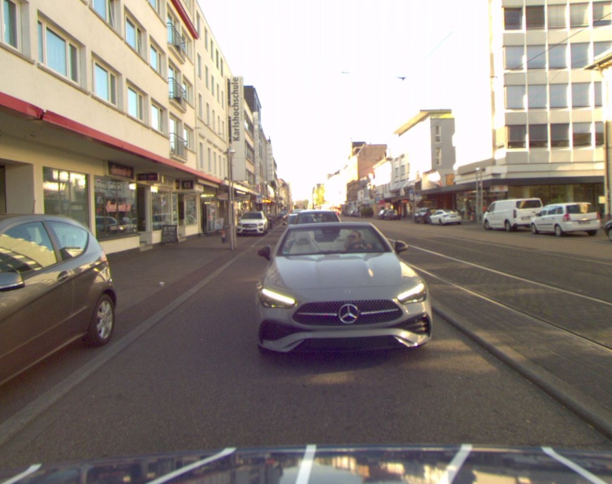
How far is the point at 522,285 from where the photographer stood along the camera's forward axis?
9189mm

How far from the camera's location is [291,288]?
4853 mm

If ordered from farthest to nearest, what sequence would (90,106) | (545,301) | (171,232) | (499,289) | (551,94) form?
(551,94) > (171,232) > (90,106) > (499,289) > (545,301)

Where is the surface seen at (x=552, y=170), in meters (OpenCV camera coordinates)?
(20.08, -5.87, 36.70)

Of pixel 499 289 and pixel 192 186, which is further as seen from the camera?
pixel 192 186

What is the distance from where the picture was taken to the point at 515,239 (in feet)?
72.7

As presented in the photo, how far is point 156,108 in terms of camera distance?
21.8 meters

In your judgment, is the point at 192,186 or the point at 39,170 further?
the point at 192,186

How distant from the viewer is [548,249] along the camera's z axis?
16.8 metres

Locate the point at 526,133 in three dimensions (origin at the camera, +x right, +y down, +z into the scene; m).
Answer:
(18.04, -8.88, 36.66)

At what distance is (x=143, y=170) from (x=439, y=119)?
1831 inches

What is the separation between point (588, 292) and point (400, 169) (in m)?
68.6

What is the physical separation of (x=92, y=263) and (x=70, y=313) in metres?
0.98

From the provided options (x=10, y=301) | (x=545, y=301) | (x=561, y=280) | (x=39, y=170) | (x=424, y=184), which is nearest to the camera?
(x=10, y=301)

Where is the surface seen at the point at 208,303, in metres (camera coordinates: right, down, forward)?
(-1.83, 1.15, 8.85)

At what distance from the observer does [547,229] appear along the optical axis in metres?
23.2

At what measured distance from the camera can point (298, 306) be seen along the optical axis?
4.42m

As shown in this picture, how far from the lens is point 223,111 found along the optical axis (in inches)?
1570

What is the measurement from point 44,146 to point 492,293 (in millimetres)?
10579

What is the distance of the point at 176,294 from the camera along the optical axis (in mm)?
9819

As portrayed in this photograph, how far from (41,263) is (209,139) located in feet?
97.8

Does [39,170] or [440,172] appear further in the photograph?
[440,172]

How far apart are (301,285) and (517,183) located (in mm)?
35074
